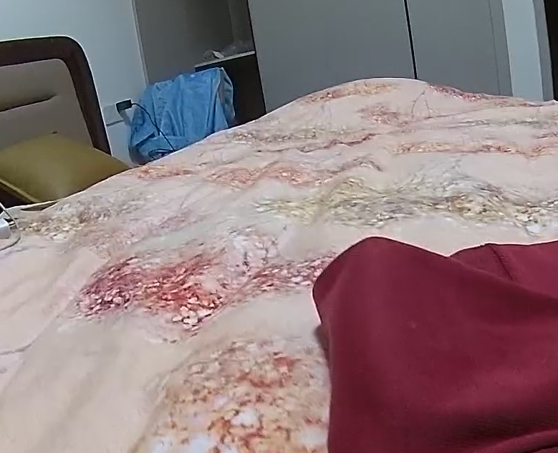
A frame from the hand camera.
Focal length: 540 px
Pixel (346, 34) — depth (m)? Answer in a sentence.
Along the camera's viewing axis, pixel (346, 34) is 2.596 metres out.
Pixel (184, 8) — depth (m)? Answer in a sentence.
Along the camera's viewing axis, pixel (184, 8) is 2.893 metres out.
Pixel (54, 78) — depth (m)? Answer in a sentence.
Along the camera's viewing axis, pixel (54, 78) is 1.738 metres out.
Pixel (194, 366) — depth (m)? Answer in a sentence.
Along the camera's viewing axis, pixel (194, 366) is 0.244 metres out.
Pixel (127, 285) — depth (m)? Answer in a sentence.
Along the camera's viewing axis, pixel (127, 285) is 0.402 metres out.
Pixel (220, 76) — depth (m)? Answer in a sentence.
Along the camera's viewing axis, pixel (220, 76) is 2.463 metres out.
